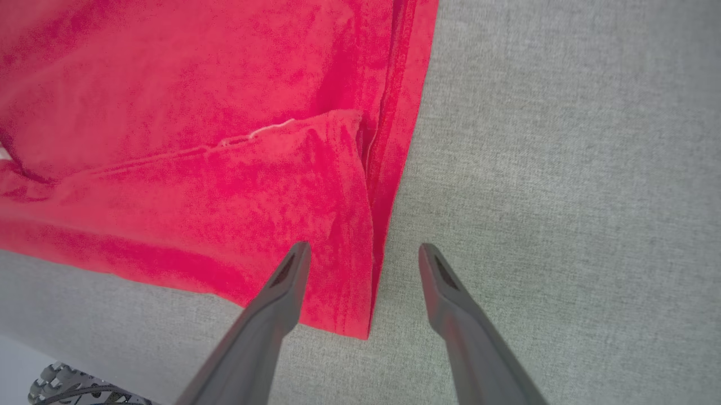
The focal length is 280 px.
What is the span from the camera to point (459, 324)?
0.235ft

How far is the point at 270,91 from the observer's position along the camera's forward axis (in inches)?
5.90

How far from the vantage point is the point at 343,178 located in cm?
13.1

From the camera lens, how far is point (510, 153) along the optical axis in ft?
0.455

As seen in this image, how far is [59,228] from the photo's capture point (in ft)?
0.560

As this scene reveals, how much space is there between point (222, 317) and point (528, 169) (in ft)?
0.619

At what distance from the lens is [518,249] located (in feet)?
0.449

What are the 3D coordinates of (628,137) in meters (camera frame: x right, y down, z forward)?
(0.132, -0.033, 0.132)

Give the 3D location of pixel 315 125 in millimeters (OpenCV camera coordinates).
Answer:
(-21, -37, 132)

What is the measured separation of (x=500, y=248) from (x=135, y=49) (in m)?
0.242

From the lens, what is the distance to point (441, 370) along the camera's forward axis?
0.477ft

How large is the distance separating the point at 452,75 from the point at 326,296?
13.3 centimetres

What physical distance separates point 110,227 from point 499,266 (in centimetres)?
22.2

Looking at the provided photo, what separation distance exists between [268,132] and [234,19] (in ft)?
0.251

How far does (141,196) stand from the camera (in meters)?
0.161

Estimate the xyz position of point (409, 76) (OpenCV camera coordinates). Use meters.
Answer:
(0.026, -0.066, 0.144)

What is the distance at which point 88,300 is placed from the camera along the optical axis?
0.598 ft

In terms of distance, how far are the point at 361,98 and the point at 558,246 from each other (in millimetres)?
123
